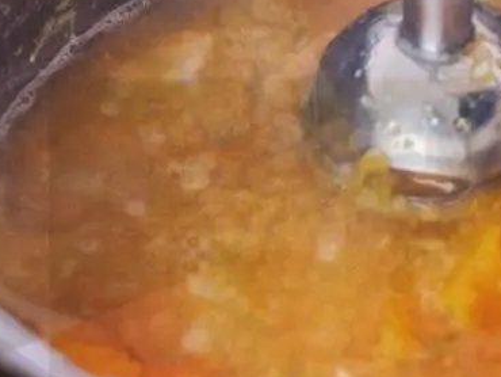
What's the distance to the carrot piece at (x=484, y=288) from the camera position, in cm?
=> 49
